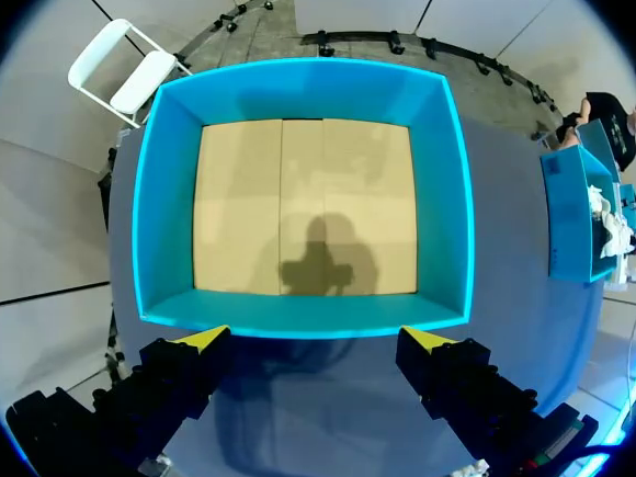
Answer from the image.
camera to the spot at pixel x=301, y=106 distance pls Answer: The spot at pixel x=301, y=106 sits about 0.308 metres away.
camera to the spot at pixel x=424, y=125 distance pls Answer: The spot at pixel x=424, y=125 sits about 0.284 metres away.
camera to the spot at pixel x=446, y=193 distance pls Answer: The spot at pixel x=446, y=193 sits about 0.249 metres away.
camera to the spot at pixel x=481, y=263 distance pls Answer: The spot at pixel x=481, y=263 sits about 0.346 metres away.
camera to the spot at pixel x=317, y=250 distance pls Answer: The spot at pixel x=317, y=250 sits about 0.339 metres away.
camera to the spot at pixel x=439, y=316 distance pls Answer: The spot at pixel x=439, y=316 sits about 0.221 metres away.
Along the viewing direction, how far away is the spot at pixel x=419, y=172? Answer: 0.322 metres from the camera.
